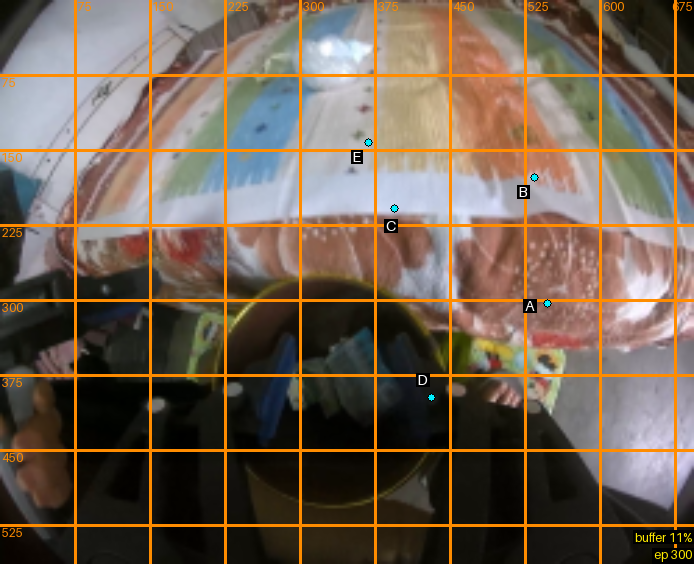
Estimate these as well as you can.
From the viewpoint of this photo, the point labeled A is 20.3 centimetres away.
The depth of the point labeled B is 19.3 centimetres.
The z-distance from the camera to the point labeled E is 24.8 centimetres.
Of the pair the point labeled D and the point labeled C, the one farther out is the point labeled C.
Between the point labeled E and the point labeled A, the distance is 24.2 centimetres.
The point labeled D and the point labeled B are 23.5 centimetres apart.
